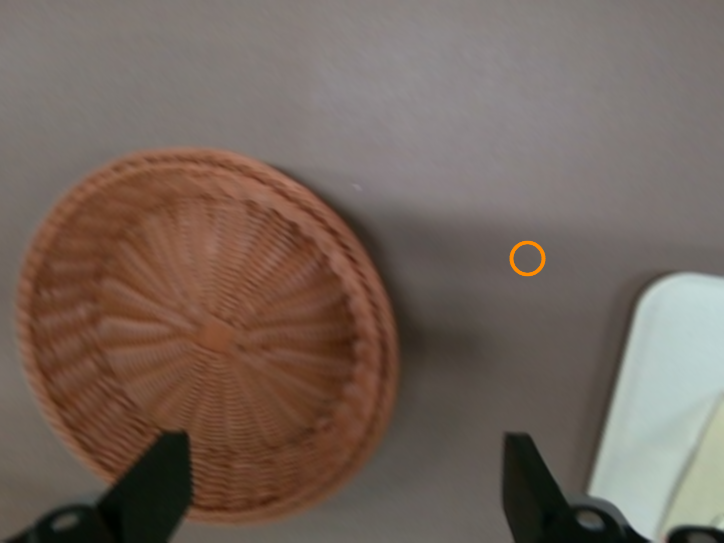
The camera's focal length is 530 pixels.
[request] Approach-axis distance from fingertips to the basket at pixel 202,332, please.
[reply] 26.5 cm
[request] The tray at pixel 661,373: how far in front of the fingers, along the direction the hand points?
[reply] 23.8 cm
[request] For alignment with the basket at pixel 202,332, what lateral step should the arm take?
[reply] 13.9 cm to the left
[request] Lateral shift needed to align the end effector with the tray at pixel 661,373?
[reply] 22.4 cm to the right
